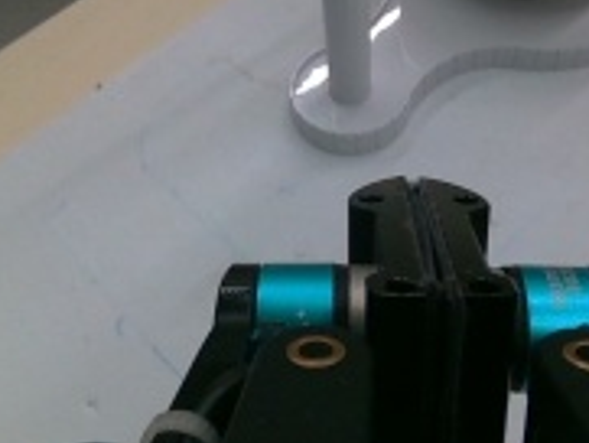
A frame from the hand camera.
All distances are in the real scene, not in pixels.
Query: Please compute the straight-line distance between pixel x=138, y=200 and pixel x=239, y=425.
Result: 28.7 centimetres.
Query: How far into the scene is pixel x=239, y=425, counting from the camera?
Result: 6.4 centimetres.
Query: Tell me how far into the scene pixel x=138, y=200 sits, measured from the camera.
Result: 34.1 centimetres.
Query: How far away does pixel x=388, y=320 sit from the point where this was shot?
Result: 8.5 centimetres.
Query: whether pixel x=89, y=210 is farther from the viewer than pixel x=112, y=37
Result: No.
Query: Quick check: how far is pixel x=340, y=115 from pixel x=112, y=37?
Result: 15.9 centimetres.
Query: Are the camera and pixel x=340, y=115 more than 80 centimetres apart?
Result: No.
